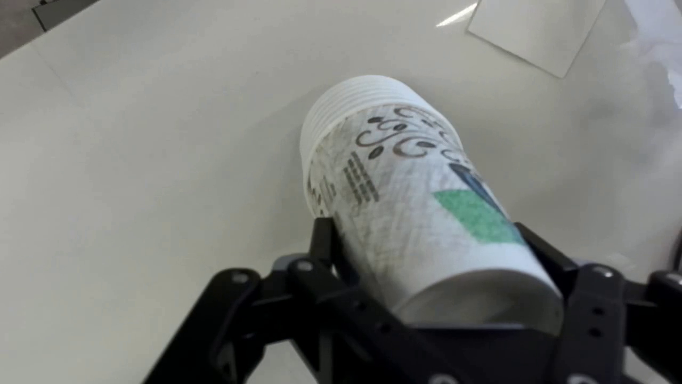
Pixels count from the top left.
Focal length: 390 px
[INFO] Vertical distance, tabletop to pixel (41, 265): 0.0 inches.
